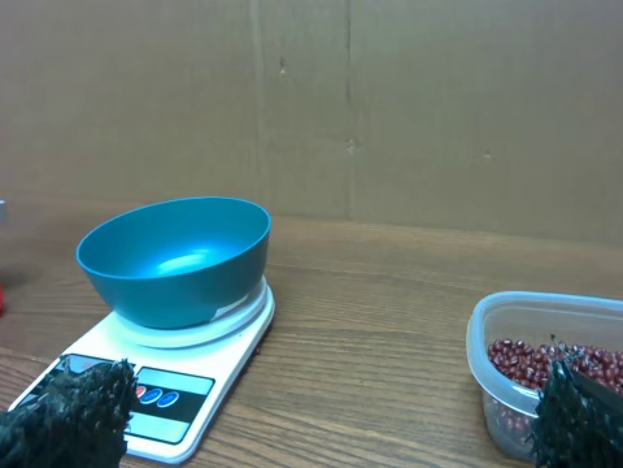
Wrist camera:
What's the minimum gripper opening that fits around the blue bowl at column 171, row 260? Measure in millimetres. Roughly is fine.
The real width of the blue bowl at column 171, row 260 is roughly 137 mm.
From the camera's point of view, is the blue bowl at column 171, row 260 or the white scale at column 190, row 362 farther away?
Of the white scale at column 190, row 362 and the blue bowl at column 171, row 260, the camera is farther from the blue bowl.
